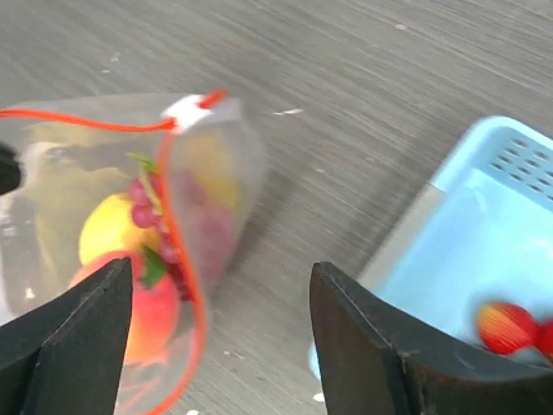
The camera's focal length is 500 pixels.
Prompt: Where along the depth axis is pixel (341, 74), counting from the camera? Use centimetres. A rough figure will do. Leave out the unit.
Response: 45

Prompt: What is the depth value of pixel (246, 263)? Use centimetres. A rough figure will do. Leave out the unit.
Response: 42

Prompt: What's the distance from my viewpoint to pixel (344, 325)? Use centimetres. A rough figure will do. Leave out the unit.
Response: 11

